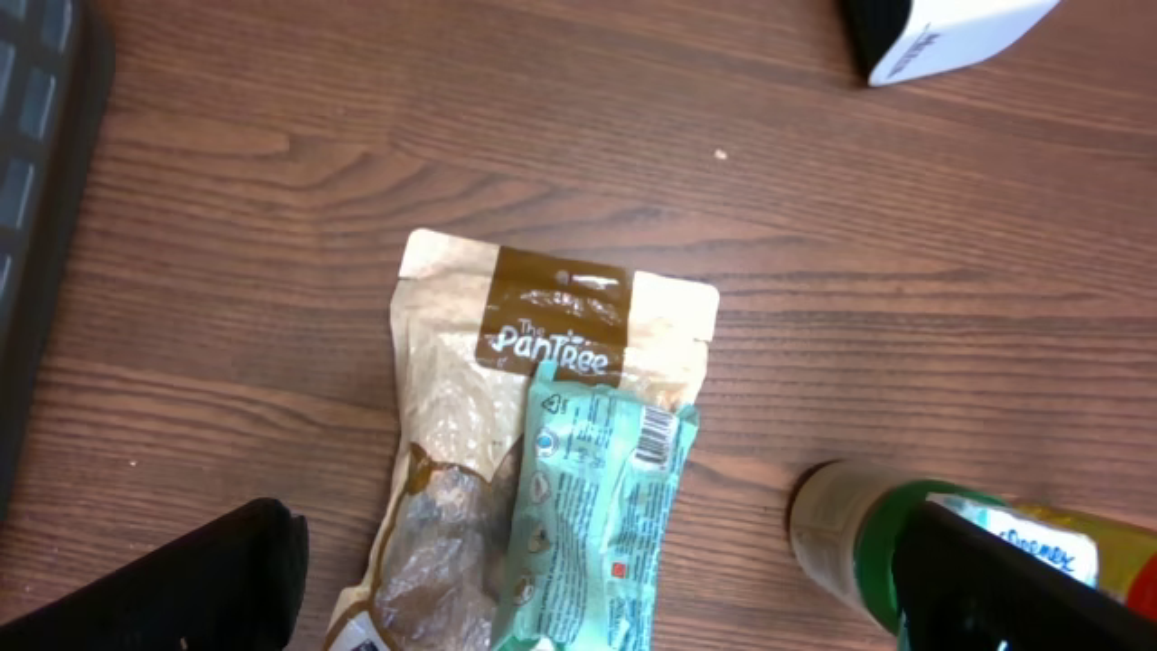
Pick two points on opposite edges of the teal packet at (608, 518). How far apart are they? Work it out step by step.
True size ≈ 6.4 cm
Endpoints: (516, 505), (666, 527)
Size in pixels = √((666 - 516)² + (527 - 505)²) = 152 px
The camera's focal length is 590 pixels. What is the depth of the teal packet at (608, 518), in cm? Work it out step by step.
Depth = focal length · true size / size in pixels = 590 · 6.4 / 152 = 24.8 cm
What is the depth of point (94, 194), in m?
0.275
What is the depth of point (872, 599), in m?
0.223
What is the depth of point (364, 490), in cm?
27.9
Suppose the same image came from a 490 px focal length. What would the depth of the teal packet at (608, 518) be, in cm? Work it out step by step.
Depth = focal length · true size / size in pixels = 490 · 6.4 / 152 = 20.6 cm
